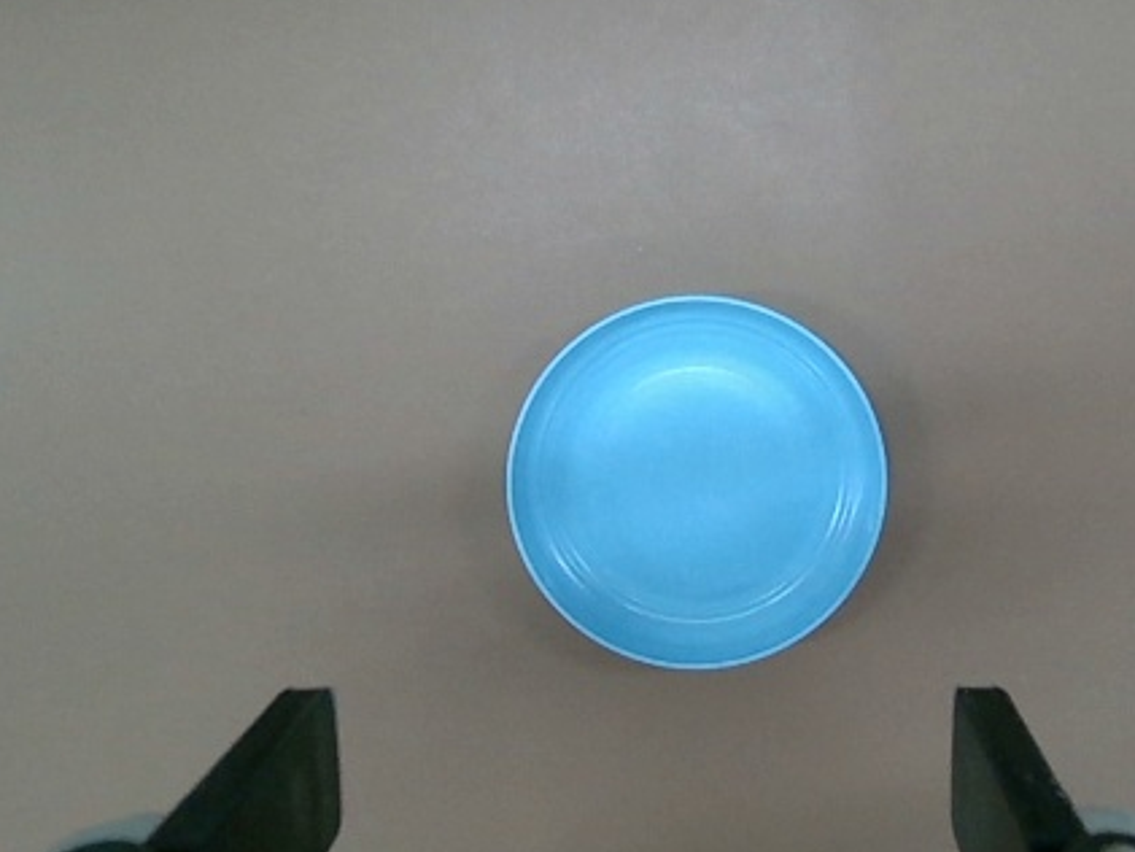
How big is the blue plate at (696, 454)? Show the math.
Physical size ≈ 19.8 cm
Edge pixels: (508, 482), (885, 482)
Apparent size = 885 - 508 = 377 px
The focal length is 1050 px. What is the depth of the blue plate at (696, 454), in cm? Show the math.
Depth = focal length × physical size / apparent size = 1050 × 19.8 / 377 = 55.1 cm
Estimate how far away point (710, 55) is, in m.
0.555
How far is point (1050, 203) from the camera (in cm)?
56.3
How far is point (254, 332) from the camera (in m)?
0.559
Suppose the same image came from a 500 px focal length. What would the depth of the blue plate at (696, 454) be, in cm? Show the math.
Depth = focal length × physical size / apparent size = 500 × 19.8 / 377 = 26.3 cm
